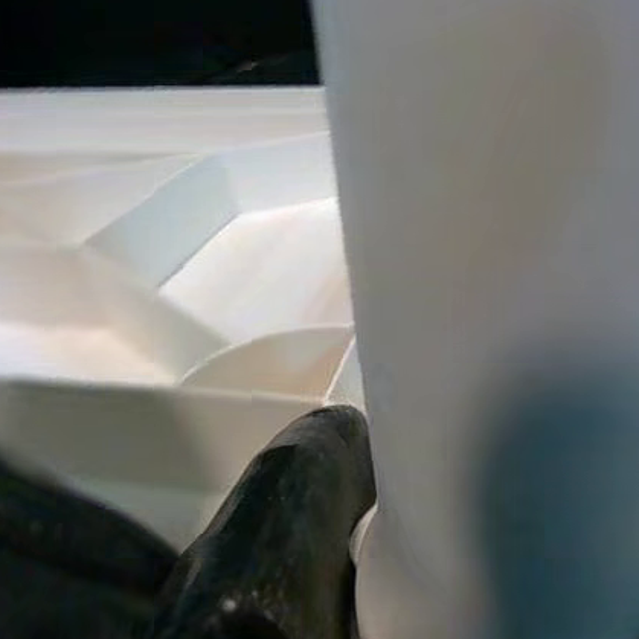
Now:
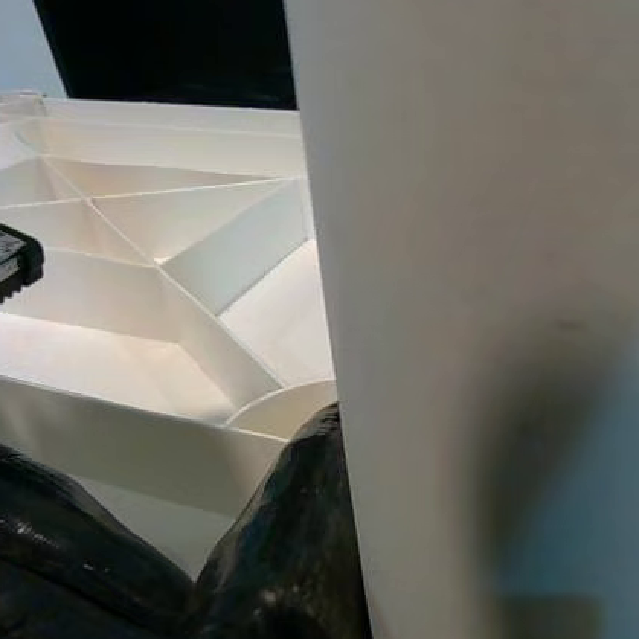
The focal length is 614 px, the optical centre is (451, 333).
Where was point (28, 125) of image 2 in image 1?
out of view
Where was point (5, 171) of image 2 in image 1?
out of view
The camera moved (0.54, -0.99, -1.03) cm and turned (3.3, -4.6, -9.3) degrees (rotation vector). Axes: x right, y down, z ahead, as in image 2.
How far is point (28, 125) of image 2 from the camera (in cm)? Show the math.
In image 1: out of view, so can't triangulate
Depth ≈ 34.3 cm
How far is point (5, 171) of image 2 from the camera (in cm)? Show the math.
In image 1: out of view, so can't triangulate
Depth ≈ 28.3 cm
